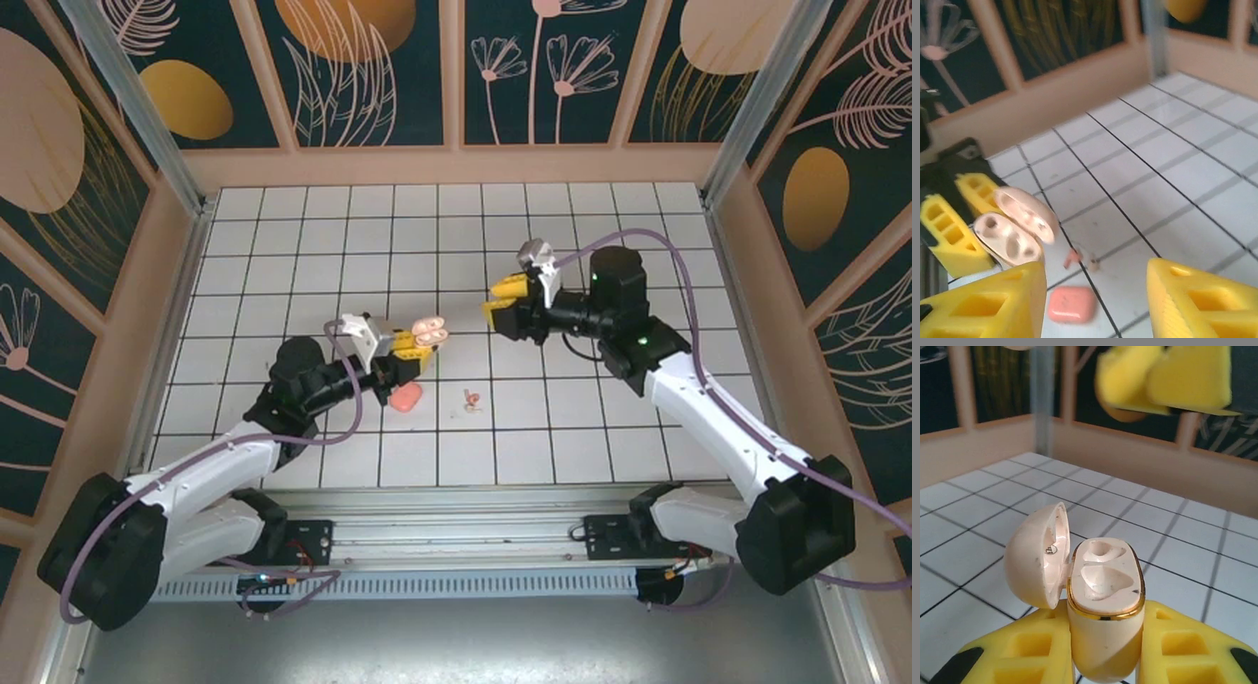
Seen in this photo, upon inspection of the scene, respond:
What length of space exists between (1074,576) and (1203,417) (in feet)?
2.225

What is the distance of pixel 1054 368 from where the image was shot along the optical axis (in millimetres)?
789

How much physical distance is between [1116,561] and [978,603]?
1.054 feet

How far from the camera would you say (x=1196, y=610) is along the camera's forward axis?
1.226 ft

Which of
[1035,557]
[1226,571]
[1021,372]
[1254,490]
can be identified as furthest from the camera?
[1021,372]

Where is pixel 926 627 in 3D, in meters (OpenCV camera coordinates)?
(-0.186, 0.130, 0.322)

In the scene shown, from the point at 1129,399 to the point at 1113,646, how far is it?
14.5cm

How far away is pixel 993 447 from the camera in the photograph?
748mm

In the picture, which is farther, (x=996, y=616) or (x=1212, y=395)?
(x=996, y=616)

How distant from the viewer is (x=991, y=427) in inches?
28.45

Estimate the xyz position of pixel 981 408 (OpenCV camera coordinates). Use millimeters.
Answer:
(-259, -258, 679)

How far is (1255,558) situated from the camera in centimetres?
48.8

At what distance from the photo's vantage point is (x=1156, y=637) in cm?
6.7

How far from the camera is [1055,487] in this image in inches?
26.39

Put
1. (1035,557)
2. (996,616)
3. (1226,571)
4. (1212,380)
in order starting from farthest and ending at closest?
(1226,571) → (996,616) → (1212,380) → (1035,557)

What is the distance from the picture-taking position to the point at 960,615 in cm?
34.1

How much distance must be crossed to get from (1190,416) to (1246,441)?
14.3 centimetres

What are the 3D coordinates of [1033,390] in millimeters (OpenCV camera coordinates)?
(-160, -360, 812)

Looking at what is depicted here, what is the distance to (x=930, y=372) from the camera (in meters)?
0.551

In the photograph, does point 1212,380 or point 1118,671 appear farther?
point 1212,380

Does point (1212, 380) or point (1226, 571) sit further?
point (1226, 571)

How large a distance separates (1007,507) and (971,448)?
0.734 ft

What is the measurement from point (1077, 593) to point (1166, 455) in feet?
2.325
